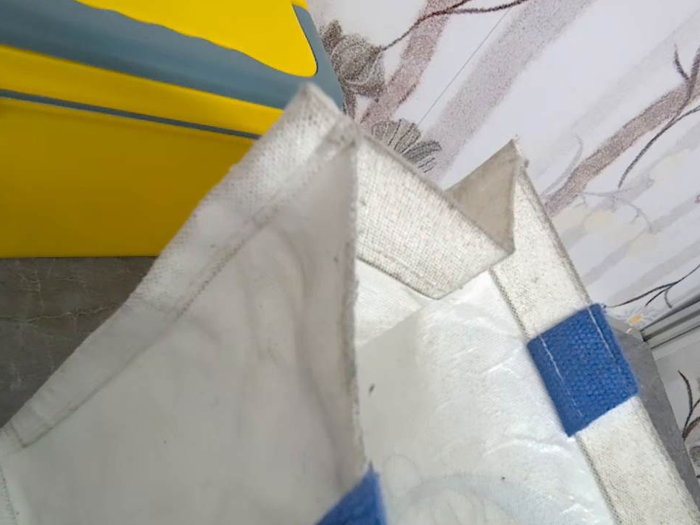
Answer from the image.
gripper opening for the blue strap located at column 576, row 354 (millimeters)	34
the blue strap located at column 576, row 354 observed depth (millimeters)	212
